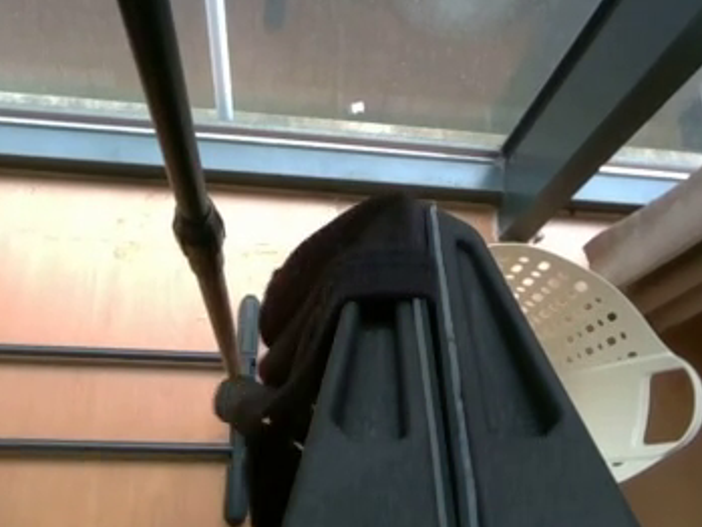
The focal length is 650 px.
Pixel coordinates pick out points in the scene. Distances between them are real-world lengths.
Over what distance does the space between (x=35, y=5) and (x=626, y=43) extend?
0.892 metres

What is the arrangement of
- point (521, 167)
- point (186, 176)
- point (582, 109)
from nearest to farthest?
point (186, 176)
point (582, 109)
point (521, 167)

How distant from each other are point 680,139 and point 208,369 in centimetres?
105.9

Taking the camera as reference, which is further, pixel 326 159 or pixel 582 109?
pixel 326 159

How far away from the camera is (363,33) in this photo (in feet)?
3.460

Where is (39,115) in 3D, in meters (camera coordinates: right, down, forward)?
(-0.618, -0.294, 1.306)

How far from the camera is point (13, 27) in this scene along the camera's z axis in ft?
3.515

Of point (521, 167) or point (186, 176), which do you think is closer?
point (186, 176)

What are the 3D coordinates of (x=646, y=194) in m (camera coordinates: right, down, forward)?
(0.663, -0.155, 1.433)

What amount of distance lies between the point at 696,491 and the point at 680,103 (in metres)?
0.774

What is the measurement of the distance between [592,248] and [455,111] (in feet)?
1.278

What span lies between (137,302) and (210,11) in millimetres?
566

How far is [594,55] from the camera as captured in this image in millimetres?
991

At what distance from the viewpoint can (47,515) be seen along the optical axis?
1.127 meters

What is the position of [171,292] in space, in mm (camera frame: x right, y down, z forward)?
(-348, 57, 1287)

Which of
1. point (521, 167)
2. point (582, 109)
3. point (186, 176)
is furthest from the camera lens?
point (521, 167)

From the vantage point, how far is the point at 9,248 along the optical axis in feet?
4.198

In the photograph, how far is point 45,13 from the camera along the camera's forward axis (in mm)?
1038

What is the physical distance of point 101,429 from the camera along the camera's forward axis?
118.5 centimetres

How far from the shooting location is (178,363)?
124.2cm

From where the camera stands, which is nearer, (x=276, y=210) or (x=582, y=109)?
(x=582, y=109)

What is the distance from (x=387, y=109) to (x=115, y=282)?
2.054ft

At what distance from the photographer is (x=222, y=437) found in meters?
1.203
